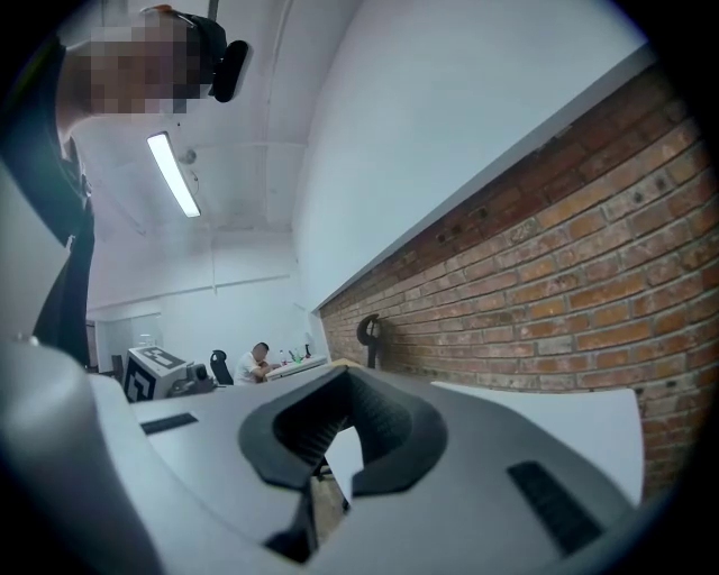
depth reading for point (453, 175) ... 0.40 metres.
closer to camera (point (328, 357) vs point (302, 368)) ... Point (302, 368).
closest between point (464, 336) and point (343, 315) ... Point (464, 336).
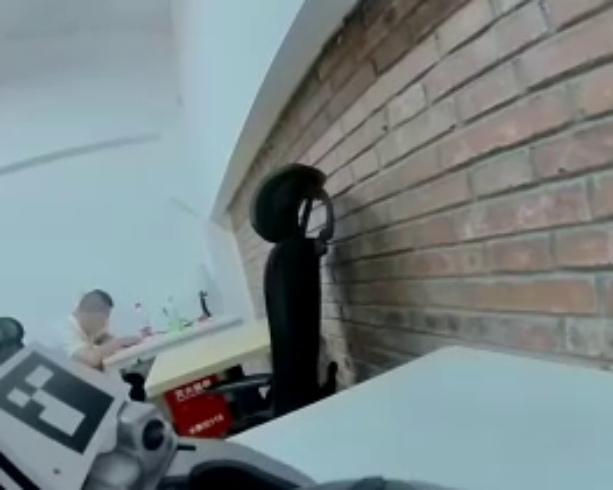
depth reading for point (227, 269) ... 2.37 metres.
closer to camera (point (99, 166) vs point (416, 430)) ... Point (416, 430).
closest between point (390, 176) and point (185, 45) ... Point (390, 176).
